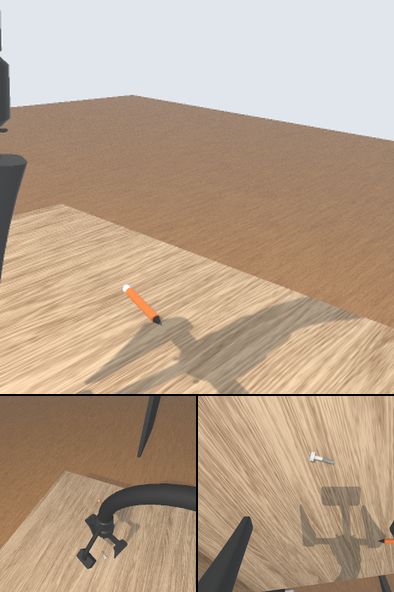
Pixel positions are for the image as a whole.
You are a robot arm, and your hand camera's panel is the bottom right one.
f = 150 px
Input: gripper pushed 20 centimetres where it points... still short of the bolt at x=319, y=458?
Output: nope
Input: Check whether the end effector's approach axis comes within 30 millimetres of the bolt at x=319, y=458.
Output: yep
